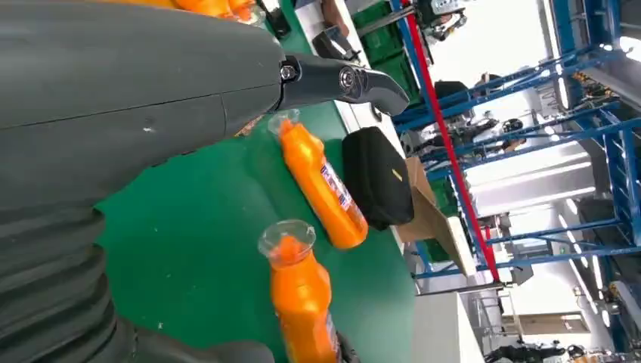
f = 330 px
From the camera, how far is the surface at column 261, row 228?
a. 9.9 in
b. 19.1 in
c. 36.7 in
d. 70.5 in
b
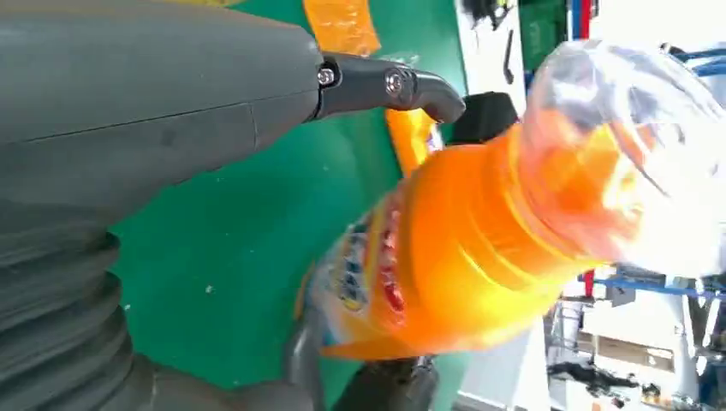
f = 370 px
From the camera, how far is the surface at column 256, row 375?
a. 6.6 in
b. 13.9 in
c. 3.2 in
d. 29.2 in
b
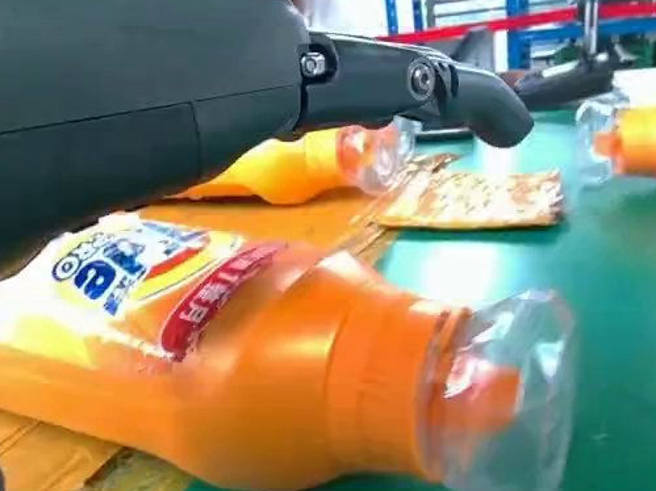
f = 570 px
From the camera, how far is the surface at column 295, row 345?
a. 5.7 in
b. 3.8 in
a
